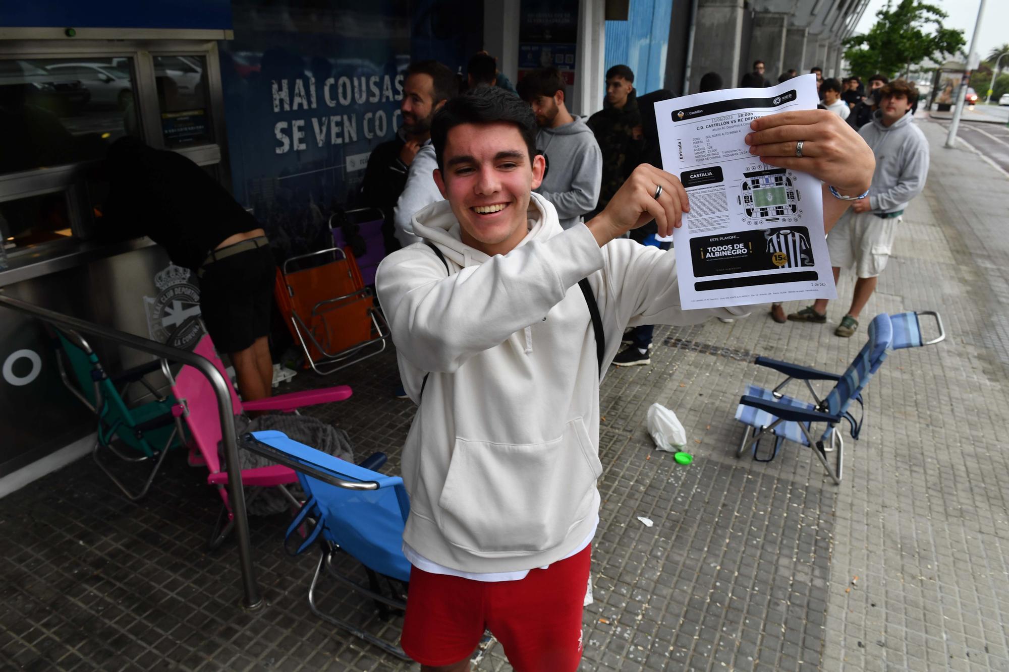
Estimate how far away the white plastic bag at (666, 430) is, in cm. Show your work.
Edge pixels: (652, 404), (678, 451)
Actual size ≈ 34.5 cm
Apparent size = √((678 - 652)² + (451 - 404)²) = 54 px
Focal length ≈ 700 px
Depth = focal length · actual size / apparent size = 700 · 34.5 / 54 = 447.2 cm
